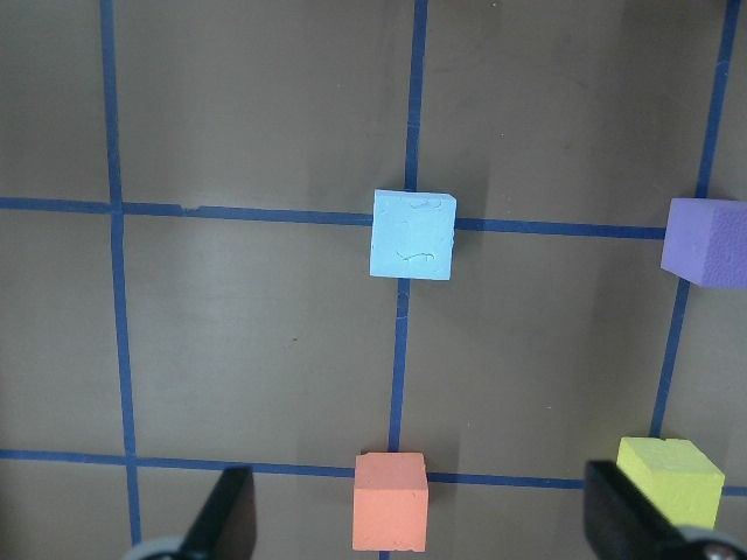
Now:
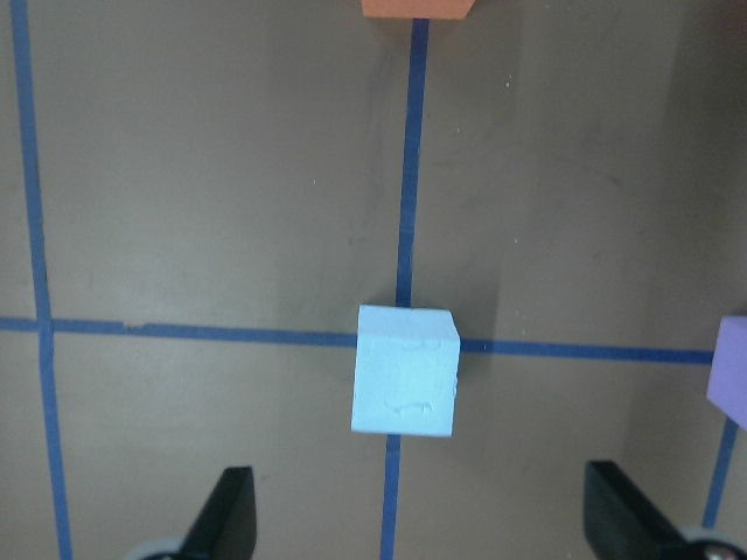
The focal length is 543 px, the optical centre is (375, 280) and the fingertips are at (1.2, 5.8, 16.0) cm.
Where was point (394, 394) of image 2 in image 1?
[403, 246]
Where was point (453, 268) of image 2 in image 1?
[451, 158]
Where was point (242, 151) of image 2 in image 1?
[280, 61]
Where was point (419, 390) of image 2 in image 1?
[424, 242]
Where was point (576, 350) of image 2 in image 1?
[552, 227]
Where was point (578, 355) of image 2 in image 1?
[554, 231]
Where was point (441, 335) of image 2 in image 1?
[441, 198]
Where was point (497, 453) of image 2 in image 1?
[488, 317]
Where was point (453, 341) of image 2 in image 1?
[451, 200]
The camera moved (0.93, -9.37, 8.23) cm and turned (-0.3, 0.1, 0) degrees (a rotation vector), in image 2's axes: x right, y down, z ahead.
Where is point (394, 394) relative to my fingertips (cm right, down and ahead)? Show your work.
In image 1: (403, 246)
Lens distortion: small
Without the rotation = (403, 246) rotated by (0.3, -0.1, 0) degrees = (402, 243)
Disparity in y = 243 - 394 = -151 px
Pixels from centre = 243 - 280 = -37 px
Depth = (focal length · move down - pixels from centre · move ahead) / disparity = (543 · (-9.37) - (-37) · 8.23) / (-151) = (-5087.91 - (-304.51)) / (-151) = -4783.4 / (-151) = 31.7 cm
Right of the camera = (x - centre x) · depth / focal length = (394 - 375) · 31.7 / 543 = 1.1 cm
Down from the camera = (y - centre y) · depth / focal length = (394 - 280) · 31.7 / 543 = 6.7 cm
Offset = (right, down, depth) - fingertips = (1.1, 6.7, 31.7) - (1.2, 5.8, 16.0) = (-0.1, 0.9, 15.7) cm
Would the fingertips close on that exact spot? no
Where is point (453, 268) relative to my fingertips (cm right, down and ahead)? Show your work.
In image 1: (451, 158)
Lens distortion: small
Without the rotation = (451, 158) rotated by (0.3, -0.1, 0) degrees = (450, 155)
Disparity in y = 155 - 268 = -113 px
Pixels from centre = 155 - 280 = -125 px
Depth = (focal length · move down - pixels from centre · move ahead) / disparity = (543 · (-9.37) - (-125) · 8.23) / (-113) = (-5087.91 - (-1028.75)) / (-113) = -4059.16 / (-113) = 35.9 cm
Right of the camera = (x - centre x) · depth / focal length = (453 - 375) · 35.9 / 543 = 5.2 cm
Down from the camera = (y - centre y) · depth / focal length = (268 - 280) · 35.9 / 543 = -0.8 cm
Offset = (right, down, depth) - fingertips = (5.2, -0.8, 35.9) - (1.2, 5.8, 16.0) = (4.0, -6.6, 19.9) cm
Would the fingertips close on that exact spot? no
